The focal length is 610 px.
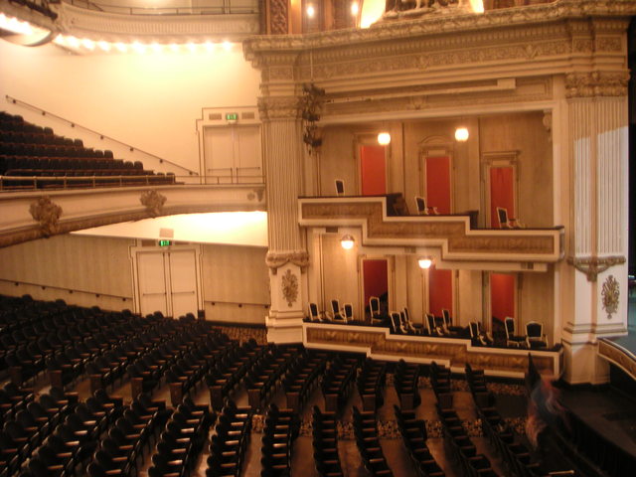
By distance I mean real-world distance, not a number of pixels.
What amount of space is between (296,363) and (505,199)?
222 inches

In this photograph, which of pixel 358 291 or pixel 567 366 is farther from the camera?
pixel 358 291

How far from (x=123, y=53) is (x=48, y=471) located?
437 inches

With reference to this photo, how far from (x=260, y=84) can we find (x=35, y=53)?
6.38 m

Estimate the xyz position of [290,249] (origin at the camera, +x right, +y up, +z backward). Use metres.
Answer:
(-0.58, -0.24, -12.93)

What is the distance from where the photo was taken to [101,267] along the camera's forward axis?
1681cm

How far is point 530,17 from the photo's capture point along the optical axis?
1072 centimetres

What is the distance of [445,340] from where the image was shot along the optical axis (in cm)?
1176

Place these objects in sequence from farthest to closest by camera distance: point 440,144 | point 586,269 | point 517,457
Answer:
point 440,144, point 586,269, point 517,457

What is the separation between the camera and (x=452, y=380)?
11.8 meters

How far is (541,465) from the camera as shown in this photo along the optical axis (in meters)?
8.09

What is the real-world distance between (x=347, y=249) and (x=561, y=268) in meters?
4.65

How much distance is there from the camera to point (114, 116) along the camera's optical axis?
15.3 m

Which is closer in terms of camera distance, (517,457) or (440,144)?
(517,457)

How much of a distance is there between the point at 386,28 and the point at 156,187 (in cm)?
555

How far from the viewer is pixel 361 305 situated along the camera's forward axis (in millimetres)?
14000

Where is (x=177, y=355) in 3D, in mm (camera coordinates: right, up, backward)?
(-2591, -2151, -11273)

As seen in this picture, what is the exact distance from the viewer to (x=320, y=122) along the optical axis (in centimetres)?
1302

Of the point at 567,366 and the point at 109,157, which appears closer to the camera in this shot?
the point at 567,366

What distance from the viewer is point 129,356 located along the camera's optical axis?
11.1m

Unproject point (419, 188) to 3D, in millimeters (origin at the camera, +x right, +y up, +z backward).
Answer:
(2246, 1107, -13492)

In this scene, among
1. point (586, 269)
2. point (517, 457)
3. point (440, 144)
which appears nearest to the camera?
point (517, 457)

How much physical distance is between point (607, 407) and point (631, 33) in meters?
6.39
